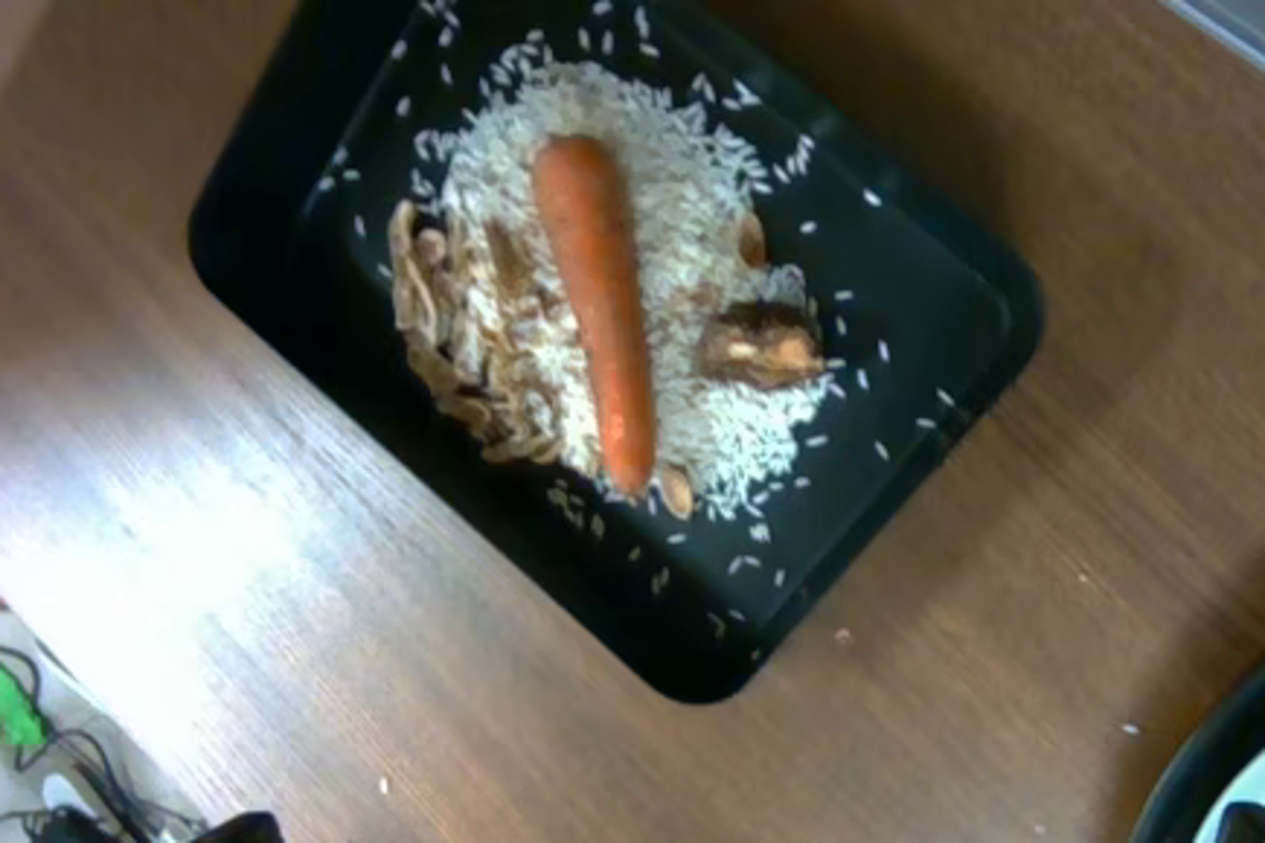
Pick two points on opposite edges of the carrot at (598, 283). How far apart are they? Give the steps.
Actual span ≈ 12.2 cm
Edge pixels: (569, 137), (639, 488)
Span in the image = √((639 - 569)² + (488 - 137)²) = 358 px
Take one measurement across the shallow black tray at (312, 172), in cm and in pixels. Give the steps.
Actual span ≈ 19.5 cm
Edge pixels: (413, 470), (771, 64)
Span in the image = √((771 - 413)² + (470 - 64)²) = 541 px
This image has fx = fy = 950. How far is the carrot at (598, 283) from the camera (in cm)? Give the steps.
Distance = focal length × actual span / span in the image = 950 × 12.2 / 358 = 32.4 cm
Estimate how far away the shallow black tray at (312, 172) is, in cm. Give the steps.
Distance = focal length × actual span / span in the image = 950 × 19.5 / 541 = 34.2 cm
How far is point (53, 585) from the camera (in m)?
0.447
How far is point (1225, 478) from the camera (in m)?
0.313
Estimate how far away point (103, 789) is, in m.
1.631
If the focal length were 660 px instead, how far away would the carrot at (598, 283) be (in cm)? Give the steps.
Distance = focal length × actual span / span in the image = 660 × 12.2 / 358 = 22.5 cm
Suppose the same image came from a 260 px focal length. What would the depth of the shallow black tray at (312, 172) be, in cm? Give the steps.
Distance = focal length × actual span / span in the image = 260 × 19.5 / 541 = 9.4 cm
